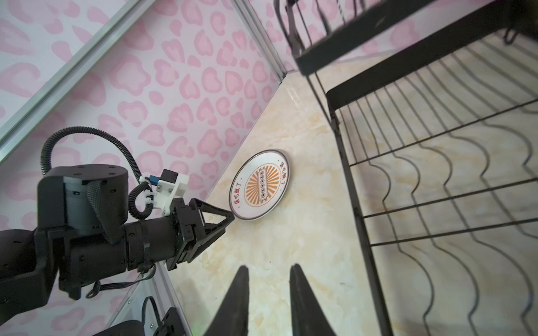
The lateral offset of the dish rack at (432, 119) from the gripper fingertips is 0.264 meters right.
To line up on the dish rack at (432, 119), the camera view shows the gripper should go up.
In this image, the depth of the dish rack at (432, 119) is roughly 0.302 meters.
